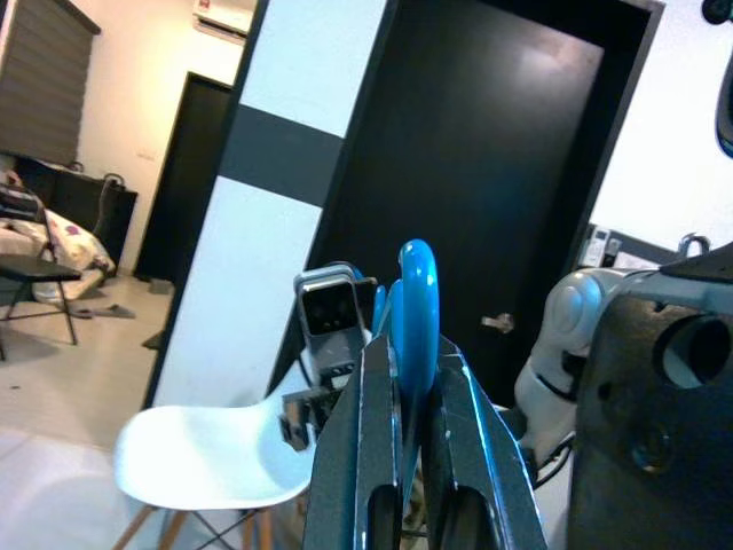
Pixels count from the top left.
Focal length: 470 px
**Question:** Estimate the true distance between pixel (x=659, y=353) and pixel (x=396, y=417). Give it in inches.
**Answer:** roughly 8.0in

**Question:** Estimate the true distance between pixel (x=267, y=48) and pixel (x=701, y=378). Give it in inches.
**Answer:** roughly 47.9in

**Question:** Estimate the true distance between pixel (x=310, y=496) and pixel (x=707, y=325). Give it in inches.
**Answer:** roughly 8.6in

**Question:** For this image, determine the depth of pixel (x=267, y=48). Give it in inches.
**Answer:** roughly 46.3in

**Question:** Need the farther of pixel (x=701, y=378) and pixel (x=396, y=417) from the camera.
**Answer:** pixel (x=701, y=378)

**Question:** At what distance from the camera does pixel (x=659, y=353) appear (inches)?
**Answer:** roughly 9.0in

